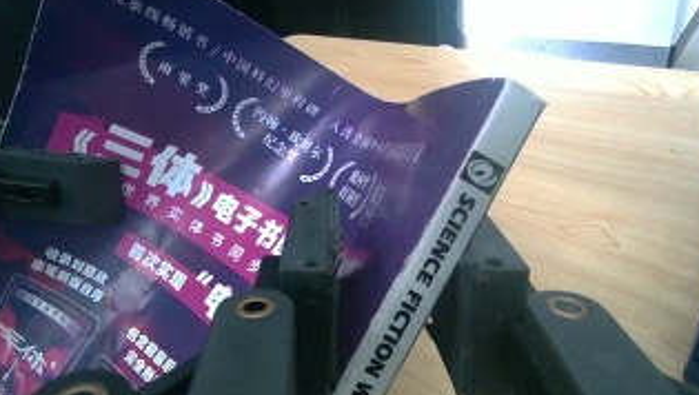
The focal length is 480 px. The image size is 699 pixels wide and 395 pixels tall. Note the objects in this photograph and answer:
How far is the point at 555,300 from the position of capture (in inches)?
2.78

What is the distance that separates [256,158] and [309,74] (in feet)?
0.115

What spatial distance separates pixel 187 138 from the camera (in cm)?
16.7

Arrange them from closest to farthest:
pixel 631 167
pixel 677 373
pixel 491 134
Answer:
1. pixel 491 134
2. pixel 677 373
3. pixel 631 167

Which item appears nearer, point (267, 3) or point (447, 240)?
point (447, 240)

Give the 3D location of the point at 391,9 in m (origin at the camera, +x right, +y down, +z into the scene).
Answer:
(0.134, -0.597, 1.541)

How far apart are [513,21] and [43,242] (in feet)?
6.283

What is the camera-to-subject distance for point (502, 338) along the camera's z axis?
0.073 m

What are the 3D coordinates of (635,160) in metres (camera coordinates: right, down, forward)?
(0.186, -0.024, 0.316)

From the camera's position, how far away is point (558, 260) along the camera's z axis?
0.265 metres

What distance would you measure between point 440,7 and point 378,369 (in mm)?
1998

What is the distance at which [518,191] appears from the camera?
1.034 ft

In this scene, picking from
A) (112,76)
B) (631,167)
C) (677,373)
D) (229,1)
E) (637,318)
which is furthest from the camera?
(229,1)

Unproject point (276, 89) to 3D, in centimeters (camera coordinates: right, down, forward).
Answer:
(-2.6, -3.8, 16.8)

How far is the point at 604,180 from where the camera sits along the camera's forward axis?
1.009 ft

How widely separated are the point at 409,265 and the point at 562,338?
0.075 feet

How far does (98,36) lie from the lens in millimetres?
153

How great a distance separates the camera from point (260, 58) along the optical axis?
0.163 meters

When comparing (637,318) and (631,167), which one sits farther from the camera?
(631,167)

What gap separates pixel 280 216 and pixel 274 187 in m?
0.011

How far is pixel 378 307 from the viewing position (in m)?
0.075

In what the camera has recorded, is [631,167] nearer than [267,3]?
Yes

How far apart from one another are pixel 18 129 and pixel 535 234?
0.848 ft
